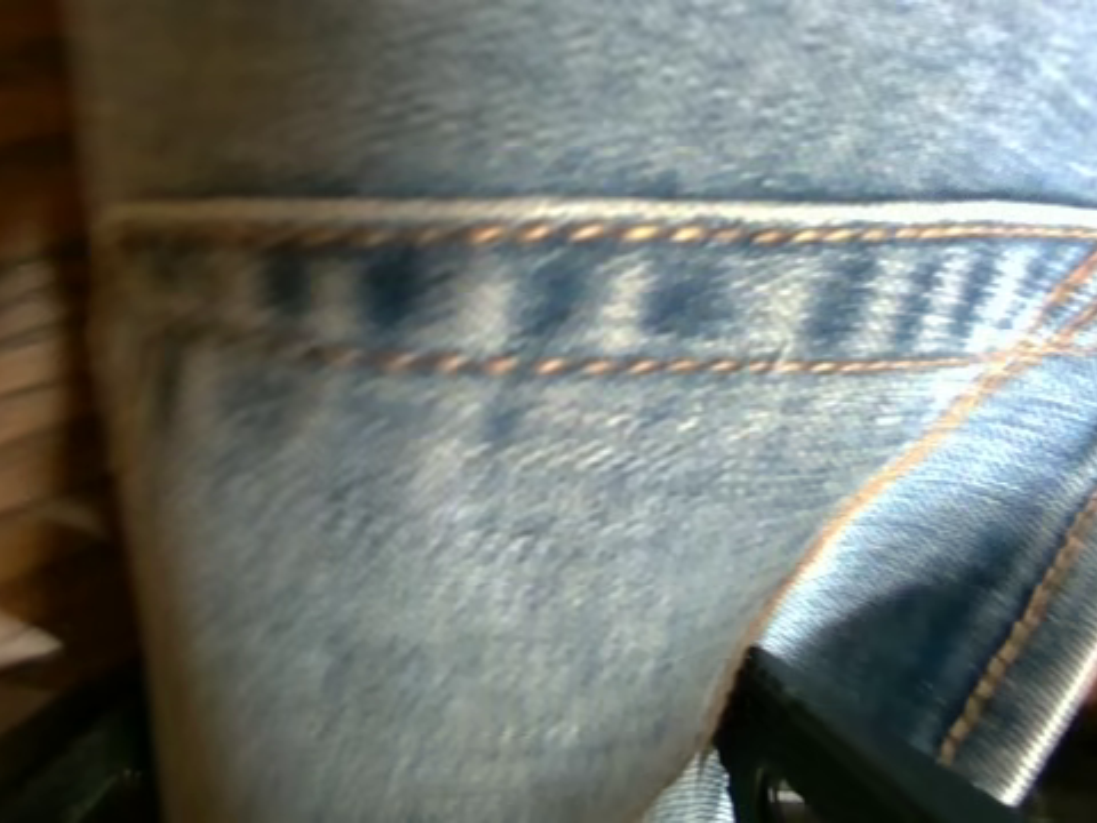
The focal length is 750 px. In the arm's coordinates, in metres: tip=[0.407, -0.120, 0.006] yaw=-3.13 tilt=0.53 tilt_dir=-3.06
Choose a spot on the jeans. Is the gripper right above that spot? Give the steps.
Jeans: pixel (643, 318)
Going straight down, the gripper lands at: (424, 641)
Offset right in the image ≈ 0.036 m
Offset up in the image ≈ 0.039 m
Image right, in the arm's axes = (cos(yaw), sin(yaw)) = (cos(-3.13), sin(-3.13)) = (-1.000, -0.012)
Image up, in the arm's axes = (-sin(yaw), cos(yaw)) = (0.012, -1.000)
Move = offset right · image right + offset up · image up = 0.036 · (-1.000, -0.012) + 0.039 · (0.012, -1.000) = (-0.036, -0.039) m
Goal = tip + move = (0.407, -0.120) + (-0.036, -0.039) = (0.371, -0.159) m
Length of the move = √((-0.036)² + (-0.039)²) = 0.053 m
Lined up (within 0.02 m)? 0.053 ≥ 0.02, so no
